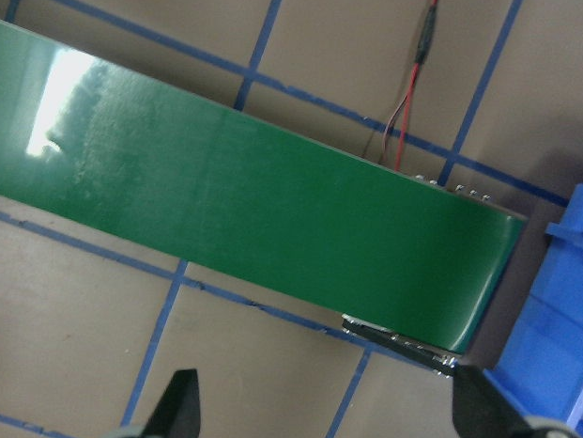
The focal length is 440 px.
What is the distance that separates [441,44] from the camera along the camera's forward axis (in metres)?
0.46

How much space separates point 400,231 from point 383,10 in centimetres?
22.9

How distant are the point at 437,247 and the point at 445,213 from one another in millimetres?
34

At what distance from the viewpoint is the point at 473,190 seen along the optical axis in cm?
48.8

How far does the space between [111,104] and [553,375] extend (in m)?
0.49

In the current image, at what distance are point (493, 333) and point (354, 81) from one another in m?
0.34

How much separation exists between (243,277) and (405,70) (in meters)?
0.27

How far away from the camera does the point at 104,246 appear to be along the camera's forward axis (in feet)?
1.59

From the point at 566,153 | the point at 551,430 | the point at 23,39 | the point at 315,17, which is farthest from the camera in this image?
the point at 566,153

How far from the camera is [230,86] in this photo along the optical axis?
0.46m

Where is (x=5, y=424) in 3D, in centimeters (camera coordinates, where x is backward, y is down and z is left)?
(-51.8, 24.6, 34.4)

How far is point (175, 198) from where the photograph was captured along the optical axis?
0.41m

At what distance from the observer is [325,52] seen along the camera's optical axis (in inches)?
17.95

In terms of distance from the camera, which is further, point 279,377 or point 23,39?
point 279,377

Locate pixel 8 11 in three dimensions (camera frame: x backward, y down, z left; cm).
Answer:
(-43.6, -20.8, 28.4)

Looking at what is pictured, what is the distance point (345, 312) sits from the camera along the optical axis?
0.43 m

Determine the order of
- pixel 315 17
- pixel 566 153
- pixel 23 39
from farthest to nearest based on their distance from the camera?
pixel 566 153
pixel 315 17
pixel 23 39

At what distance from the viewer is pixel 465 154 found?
0.48 metres

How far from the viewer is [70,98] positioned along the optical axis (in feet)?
1.27

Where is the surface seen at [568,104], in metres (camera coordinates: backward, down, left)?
(-0.475, -0.125, -0.303)

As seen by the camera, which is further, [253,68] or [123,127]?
[253,68]

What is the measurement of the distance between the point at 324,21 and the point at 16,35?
0.29m

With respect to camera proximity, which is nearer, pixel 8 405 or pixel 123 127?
pixel 123 127
